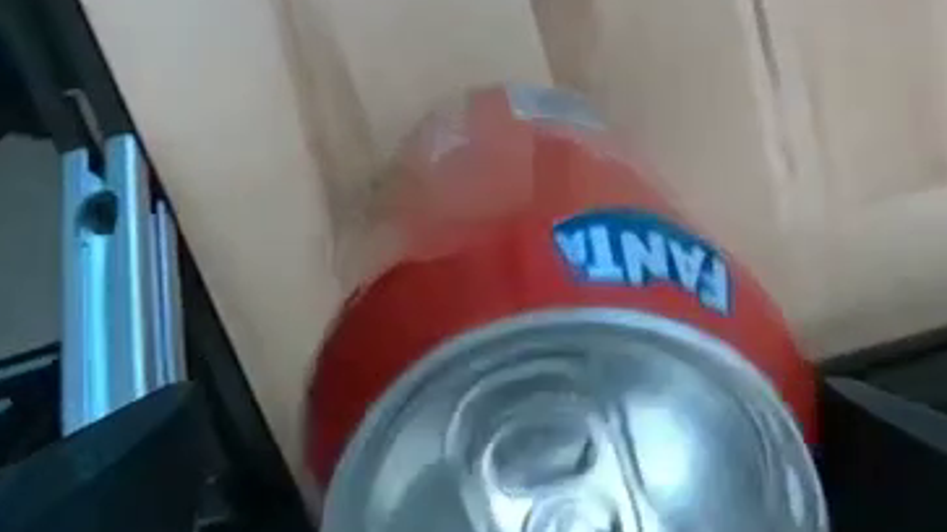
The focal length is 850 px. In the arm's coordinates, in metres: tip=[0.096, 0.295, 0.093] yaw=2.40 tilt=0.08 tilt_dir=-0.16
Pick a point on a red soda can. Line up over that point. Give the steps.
Red soda can: pixel (567, 468)
Going straight down, the gripper lands at: (524, 429)
Error right in the image ≈ 0.004 m
Error up in the image ≈ 0.006 m (as if seen from straight overhead; perspective puts the point's pixel below the landing spot)
Image right, in the arm's axes = (cos(yaw), sin(yaw)) = (cos(2.40), sin(2.40)) = (-0.737, 0.675)
Image up, in the arm's axes = (-sin(yaw), cos(yaw)) = (-0.675, -0.737)
Move = error right × image right + error up × image up = 0.004 × (-0.737, 0.675) + 0.006 × (-0.675, -0.737) = (-0.007, -0.002) m
New position = tip + move = (0.096, 0.295) + (-0.007, -0.002) = (0.089, 0.293) m
Distance to move = √((-0.007)² + (-0.002)²) = 0.007 m
Lined up before moving (within 0.02 m)? 0.007 < 0.02, so yes
